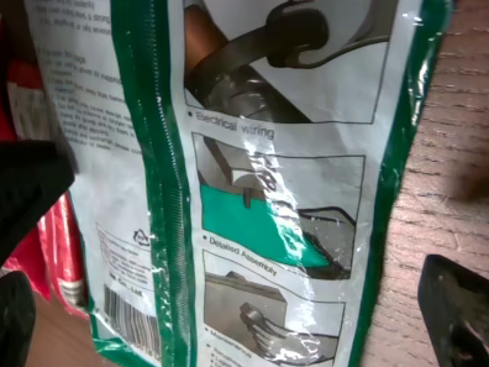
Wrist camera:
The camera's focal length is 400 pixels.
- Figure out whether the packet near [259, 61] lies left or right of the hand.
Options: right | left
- right
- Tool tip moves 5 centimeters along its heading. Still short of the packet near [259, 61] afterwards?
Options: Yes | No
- No
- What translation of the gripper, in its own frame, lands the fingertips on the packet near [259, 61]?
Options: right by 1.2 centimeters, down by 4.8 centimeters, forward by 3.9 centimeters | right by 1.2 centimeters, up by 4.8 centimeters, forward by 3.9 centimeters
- right by 1.2 centimeters, up by 4.8 centimeters, forward by 3.9 centimeters
